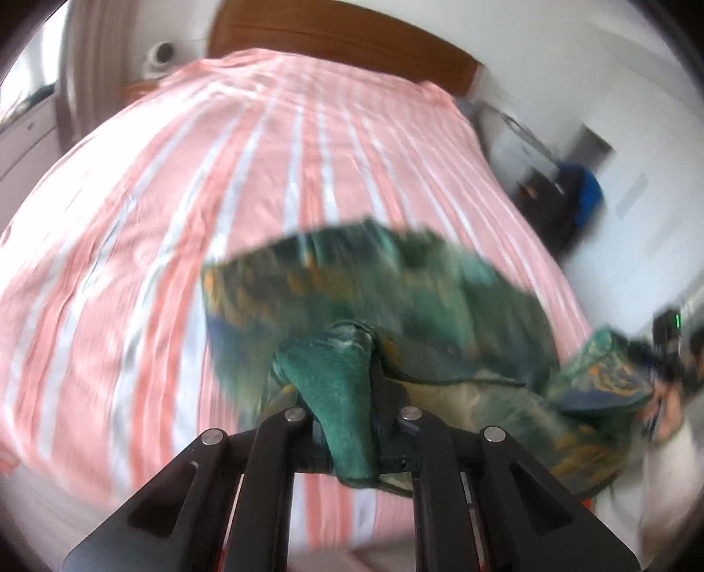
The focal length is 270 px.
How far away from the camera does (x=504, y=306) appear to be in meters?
0.442

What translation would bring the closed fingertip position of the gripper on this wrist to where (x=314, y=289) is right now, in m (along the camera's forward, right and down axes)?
(0.237, -0.049, -0.038)

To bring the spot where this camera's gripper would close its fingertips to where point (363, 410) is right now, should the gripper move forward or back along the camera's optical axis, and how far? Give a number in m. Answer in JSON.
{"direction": "back", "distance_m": 0.050}

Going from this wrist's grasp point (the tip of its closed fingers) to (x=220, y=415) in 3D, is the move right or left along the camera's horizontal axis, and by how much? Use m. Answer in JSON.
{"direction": "left", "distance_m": 0.146}

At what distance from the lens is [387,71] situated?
1.377 meters

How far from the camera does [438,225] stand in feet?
2.199

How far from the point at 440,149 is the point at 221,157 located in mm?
977

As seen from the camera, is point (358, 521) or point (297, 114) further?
point (297, 114)

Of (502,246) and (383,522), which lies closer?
(383,522)

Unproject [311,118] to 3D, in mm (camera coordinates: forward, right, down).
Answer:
(854, -144, -648)

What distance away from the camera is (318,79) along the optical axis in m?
1.100

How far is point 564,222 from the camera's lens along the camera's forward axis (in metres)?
1.682

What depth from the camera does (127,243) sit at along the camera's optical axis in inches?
12.80

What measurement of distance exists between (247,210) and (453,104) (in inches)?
70.58

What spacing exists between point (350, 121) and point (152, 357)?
1.065 metres

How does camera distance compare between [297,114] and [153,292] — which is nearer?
[153,292]

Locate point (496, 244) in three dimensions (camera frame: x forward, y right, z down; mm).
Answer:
(735, 446, -146)

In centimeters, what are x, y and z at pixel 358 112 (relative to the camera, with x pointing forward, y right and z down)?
(105.3, 3.7, -82.8)

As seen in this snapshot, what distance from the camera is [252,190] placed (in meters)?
0.499

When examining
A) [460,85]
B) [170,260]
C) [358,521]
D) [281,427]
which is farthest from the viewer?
[460,85]

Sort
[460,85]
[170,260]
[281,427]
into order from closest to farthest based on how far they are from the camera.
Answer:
[281,427] < [170,260] < [460,85]

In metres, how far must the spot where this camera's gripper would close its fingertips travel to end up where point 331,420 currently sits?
0.053

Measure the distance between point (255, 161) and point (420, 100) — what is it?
1.456 m

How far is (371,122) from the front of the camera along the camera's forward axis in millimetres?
1009

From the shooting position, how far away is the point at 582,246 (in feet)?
5.652

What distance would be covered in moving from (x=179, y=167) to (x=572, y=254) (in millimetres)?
2720

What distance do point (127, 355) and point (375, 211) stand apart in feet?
1.837
